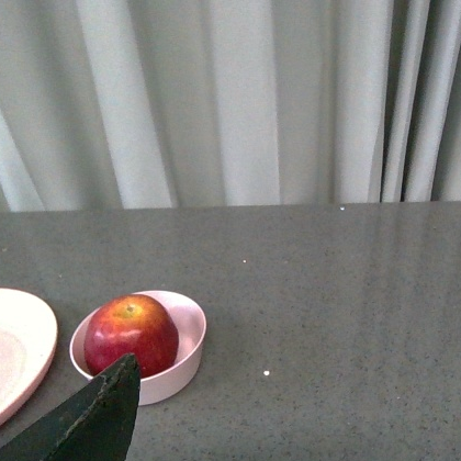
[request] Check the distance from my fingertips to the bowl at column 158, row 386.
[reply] 11 inches
